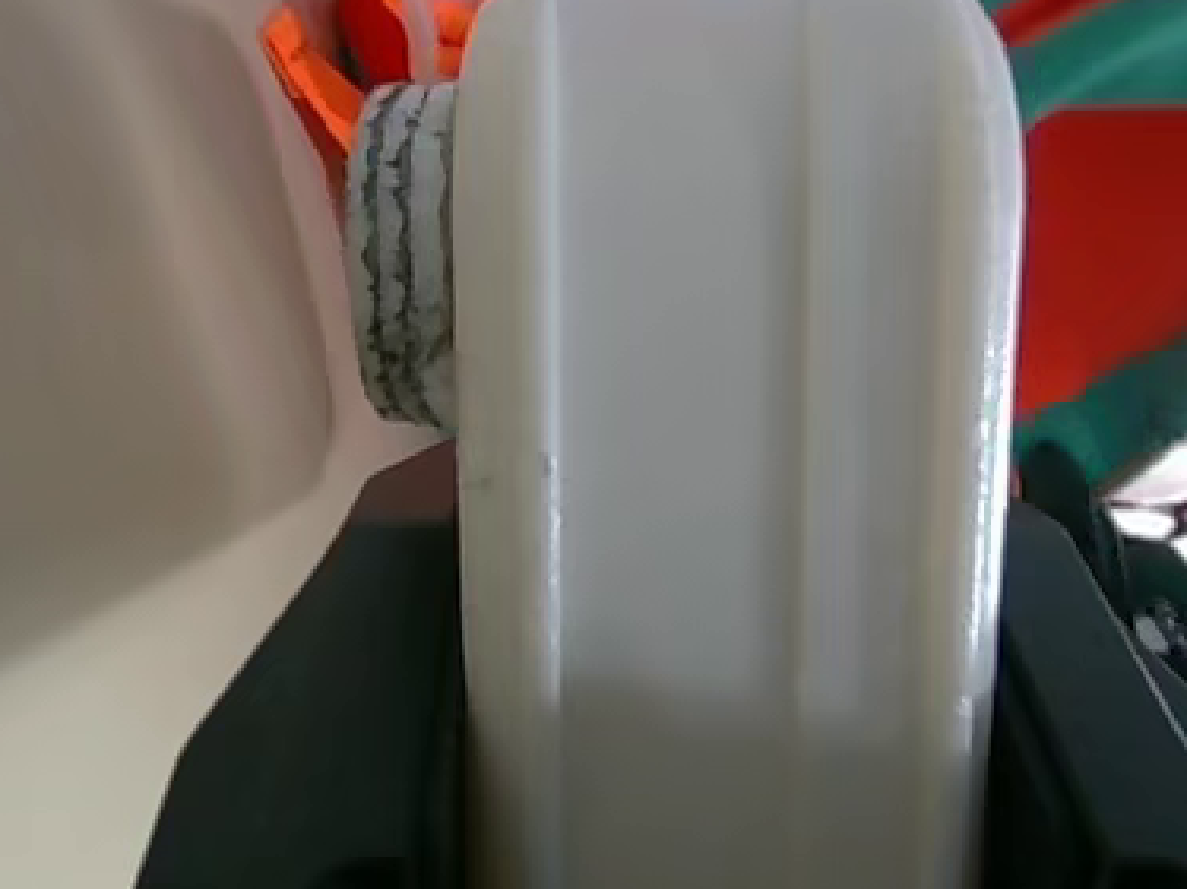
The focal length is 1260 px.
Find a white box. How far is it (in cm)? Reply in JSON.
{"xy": [735, 438], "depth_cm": 6.3}
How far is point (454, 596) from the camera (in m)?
0.070
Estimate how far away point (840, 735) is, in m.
0.061
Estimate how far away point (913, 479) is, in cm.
6.2
